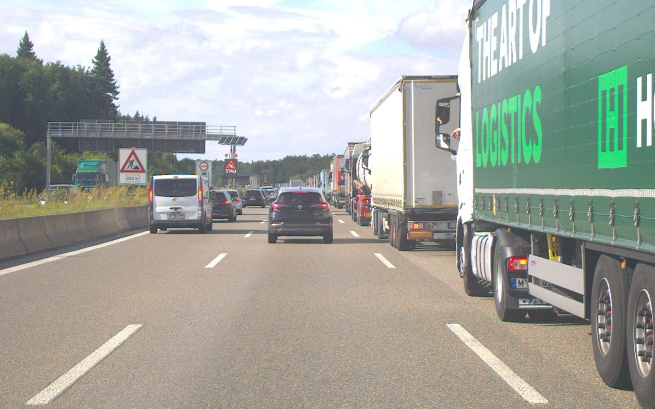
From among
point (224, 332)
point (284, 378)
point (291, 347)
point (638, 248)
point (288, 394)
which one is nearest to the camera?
point (638, 248)

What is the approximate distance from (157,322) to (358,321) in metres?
2.31

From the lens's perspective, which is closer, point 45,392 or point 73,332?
point 45,392

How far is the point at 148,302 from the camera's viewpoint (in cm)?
1956

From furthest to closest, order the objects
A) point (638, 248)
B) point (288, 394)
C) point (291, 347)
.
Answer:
point (291, 347)
point (288, 394)
point (638, 248)

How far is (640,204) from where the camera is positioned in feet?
32.5

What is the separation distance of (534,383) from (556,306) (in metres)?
4.57

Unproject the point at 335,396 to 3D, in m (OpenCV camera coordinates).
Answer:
(0.06, 1.41, 10.90)

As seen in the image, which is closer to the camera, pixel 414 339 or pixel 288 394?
pixel 288 394

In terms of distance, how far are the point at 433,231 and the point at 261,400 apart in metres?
22.3

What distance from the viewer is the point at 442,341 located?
14.9 m

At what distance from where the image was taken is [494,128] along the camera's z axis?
18.2 metres

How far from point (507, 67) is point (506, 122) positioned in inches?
25.2

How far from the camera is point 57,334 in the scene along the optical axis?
15.4 m

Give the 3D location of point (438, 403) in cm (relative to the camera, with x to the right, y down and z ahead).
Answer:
(79, 141, 1054)

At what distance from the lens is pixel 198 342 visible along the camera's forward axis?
48.0ft

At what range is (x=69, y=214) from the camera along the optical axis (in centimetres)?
4041

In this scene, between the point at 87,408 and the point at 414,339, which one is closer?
the point at 87,408

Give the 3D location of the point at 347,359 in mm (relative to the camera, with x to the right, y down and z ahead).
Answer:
(174, 1372, 13177)

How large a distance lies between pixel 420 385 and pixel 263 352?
2.70 m

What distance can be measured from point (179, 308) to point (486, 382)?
7749mm

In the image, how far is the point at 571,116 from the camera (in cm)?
1268

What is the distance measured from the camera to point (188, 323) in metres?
16.9
